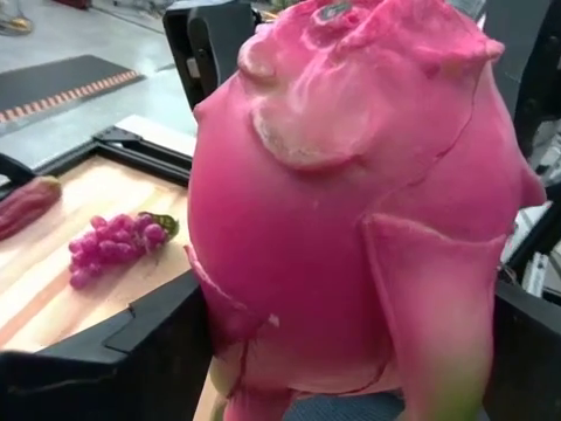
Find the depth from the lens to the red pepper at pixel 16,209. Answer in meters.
0.479 meters

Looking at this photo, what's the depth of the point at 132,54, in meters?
3.823 meters

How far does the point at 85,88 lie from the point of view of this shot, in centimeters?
290.6 centimeters

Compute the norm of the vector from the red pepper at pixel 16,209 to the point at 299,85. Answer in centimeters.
51.8 centimeters

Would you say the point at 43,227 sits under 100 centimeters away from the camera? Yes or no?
yes

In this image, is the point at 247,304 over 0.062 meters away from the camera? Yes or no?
yes

